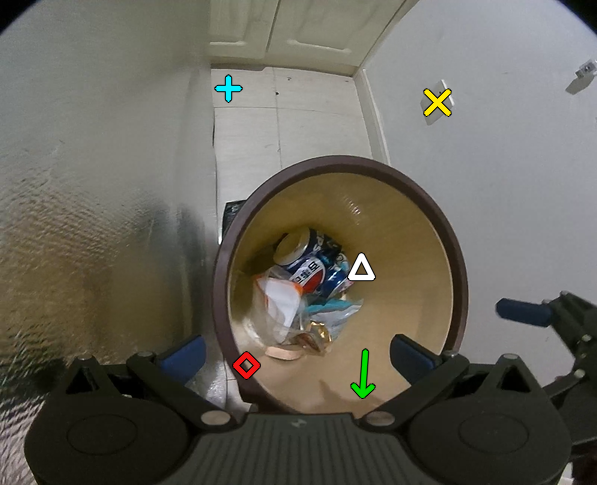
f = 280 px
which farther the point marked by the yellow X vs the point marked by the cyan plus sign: point marked by the cyan plus sign
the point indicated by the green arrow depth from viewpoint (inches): 10.6
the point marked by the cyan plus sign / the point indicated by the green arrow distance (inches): 35.4
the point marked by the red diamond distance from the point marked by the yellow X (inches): 26.8
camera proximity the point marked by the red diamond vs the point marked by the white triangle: point marked by the red diamond
